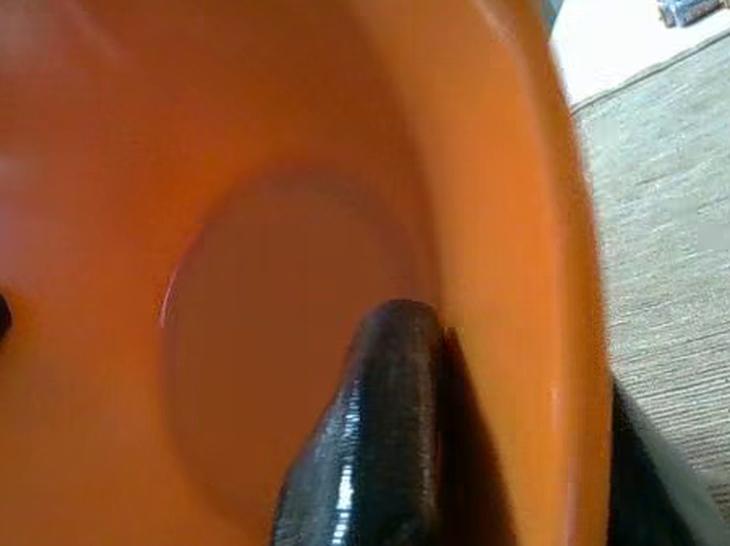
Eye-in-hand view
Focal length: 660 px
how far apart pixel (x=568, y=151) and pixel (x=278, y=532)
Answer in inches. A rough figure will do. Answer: 2 inches
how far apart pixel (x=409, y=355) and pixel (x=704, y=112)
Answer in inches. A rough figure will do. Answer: 9 inches
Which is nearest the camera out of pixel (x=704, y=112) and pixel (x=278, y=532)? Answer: Pixel (x=278, y=532)
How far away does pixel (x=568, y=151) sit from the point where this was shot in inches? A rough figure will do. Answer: 2 inches
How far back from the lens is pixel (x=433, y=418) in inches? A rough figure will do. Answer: 3 inches
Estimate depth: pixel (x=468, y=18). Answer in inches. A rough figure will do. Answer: 3 inches
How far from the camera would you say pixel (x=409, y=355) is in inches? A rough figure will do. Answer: 3 inches
